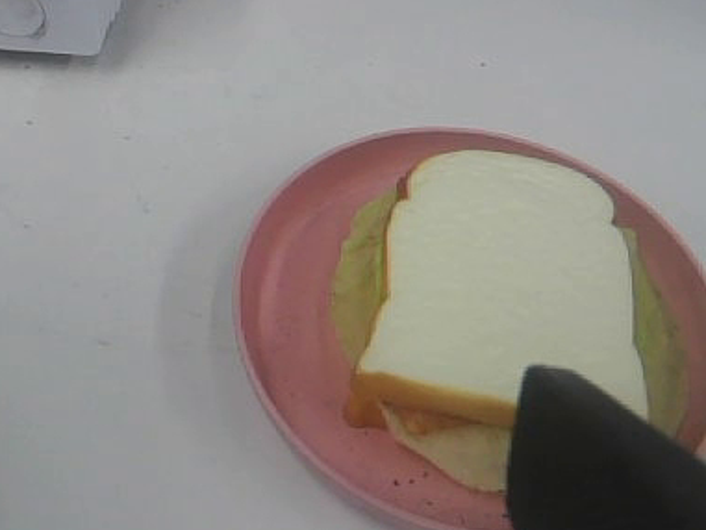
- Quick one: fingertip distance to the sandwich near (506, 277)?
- 281 mm
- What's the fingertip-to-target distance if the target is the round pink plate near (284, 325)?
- 301 mm
